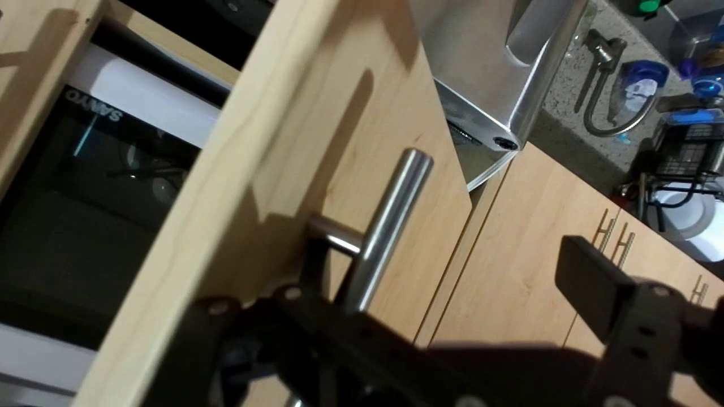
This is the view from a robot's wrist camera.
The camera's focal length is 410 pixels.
What's the range from the camera to the spot at 690,202 (inches)?
Answer: 69
Distance of the spot at 314,138 from the lens (inches)?
Answer: 5
How far is the spot at 142,385 from me, looking through this camera (inches)?
Answer: 4
Please estimate how far the spot at 609,99 lies from the spot at 328,27. (Unit: inches)
Answer: 75
Give the depth of the spot at 328,27 relative to the camera. (Unit: inches)
Answer: 5
Kindly provide the distance between the spot at 690,202 and the spot at 126,242. (Unit: inches)
Answer: 82
